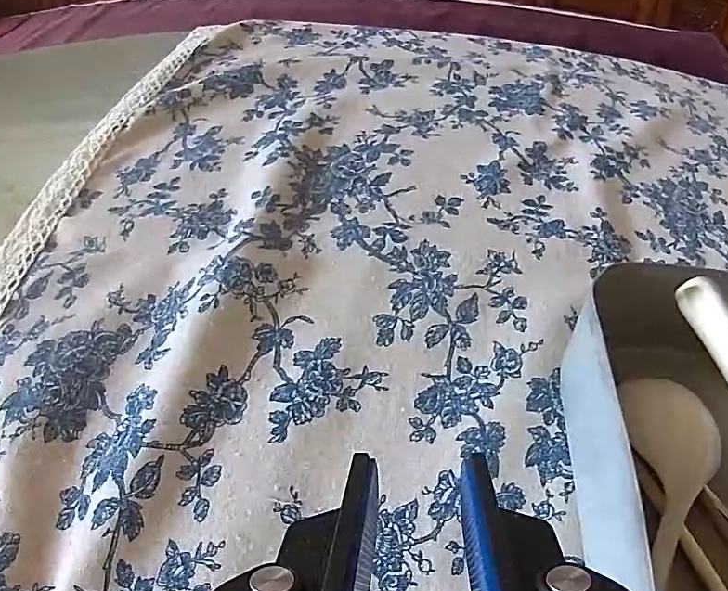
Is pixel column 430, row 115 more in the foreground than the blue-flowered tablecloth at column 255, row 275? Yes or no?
No
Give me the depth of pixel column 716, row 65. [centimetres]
Approximately 87.9 centimetres
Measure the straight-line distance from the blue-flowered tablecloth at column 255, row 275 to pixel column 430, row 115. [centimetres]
Approximately 20.9 centimetres
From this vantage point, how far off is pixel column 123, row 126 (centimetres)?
Approximately 39.7 centimetres
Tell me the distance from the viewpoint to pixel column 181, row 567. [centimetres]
Approximately 18.1 centimetres
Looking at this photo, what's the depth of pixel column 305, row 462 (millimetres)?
Approximately 213 millimetres
